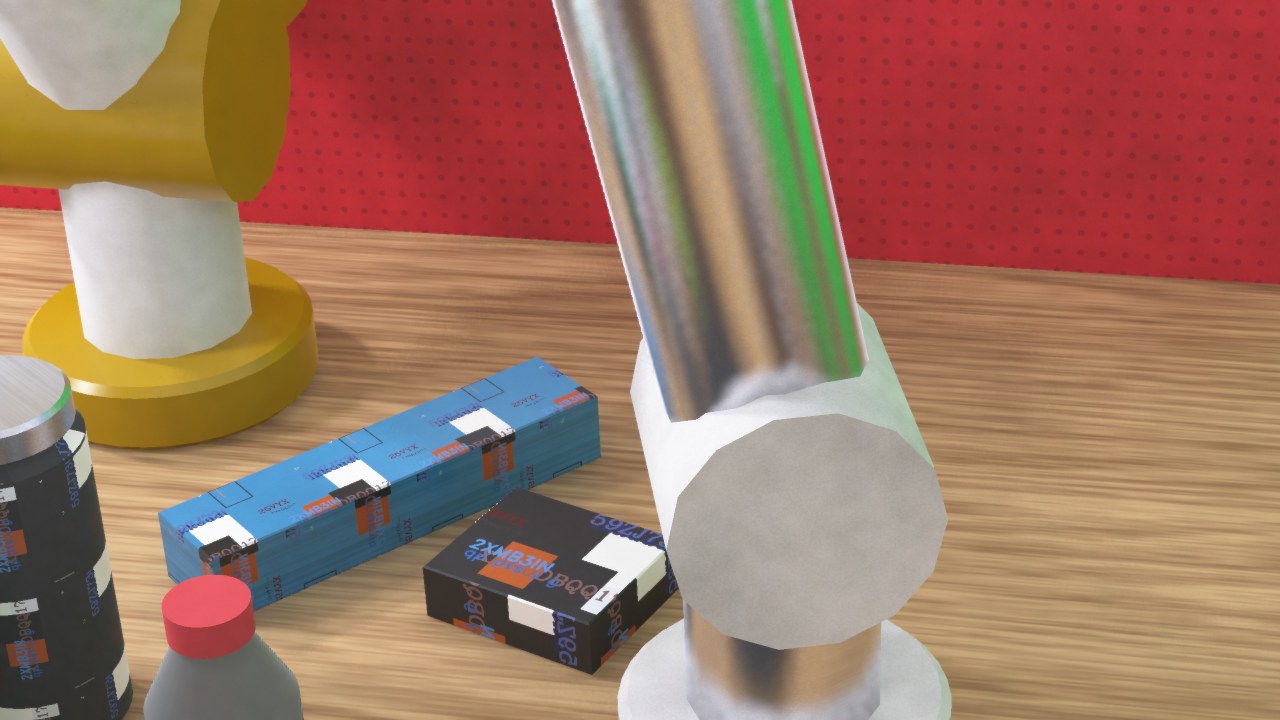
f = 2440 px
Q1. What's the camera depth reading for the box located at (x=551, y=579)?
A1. 40 inches.

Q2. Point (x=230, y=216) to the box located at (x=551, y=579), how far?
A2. 11 inches.

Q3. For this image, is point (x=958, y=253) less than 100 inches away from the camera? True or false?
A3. True.

